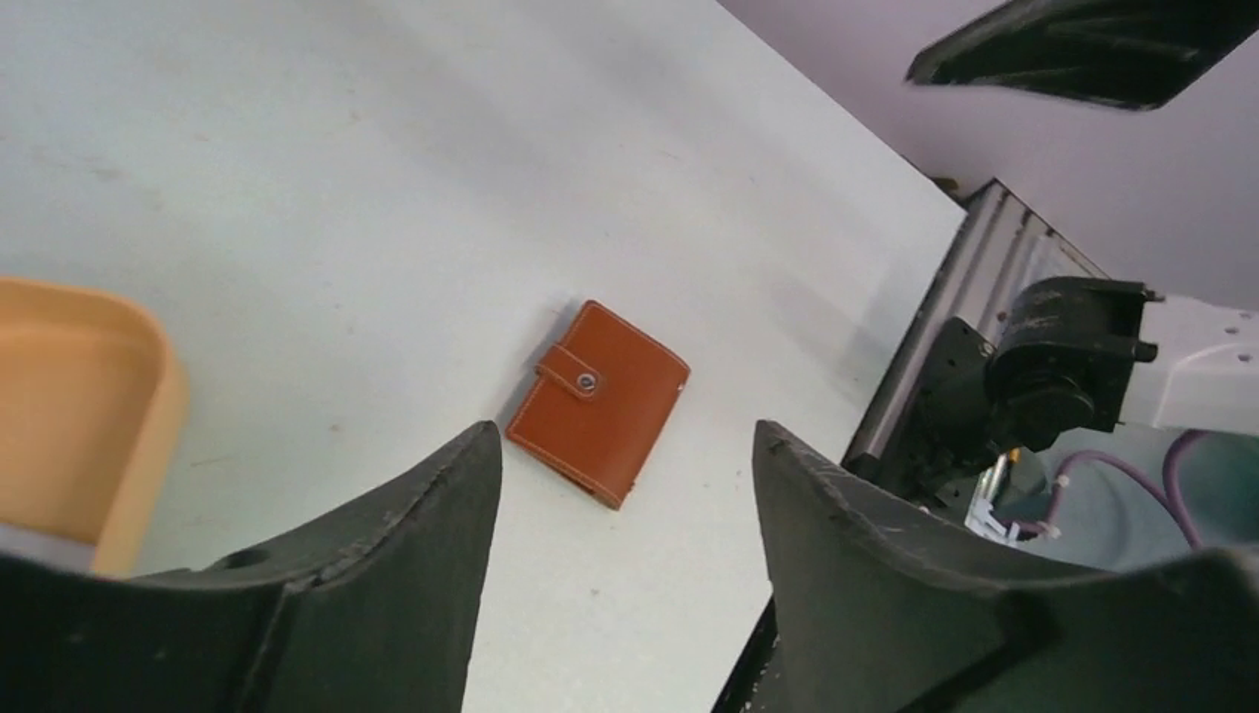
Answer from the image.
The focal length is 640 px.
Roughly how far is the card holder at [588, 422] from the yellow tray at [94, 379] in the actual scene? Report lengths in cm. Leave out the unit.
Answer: 23.9
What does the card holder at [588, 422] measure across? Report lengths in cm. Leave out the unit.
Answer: 8.1
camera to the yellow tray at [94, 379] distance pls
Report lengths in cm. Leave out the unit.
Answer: 29.8
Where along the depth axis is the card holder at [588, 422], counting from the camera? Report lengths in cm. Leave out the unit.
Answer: 36.2
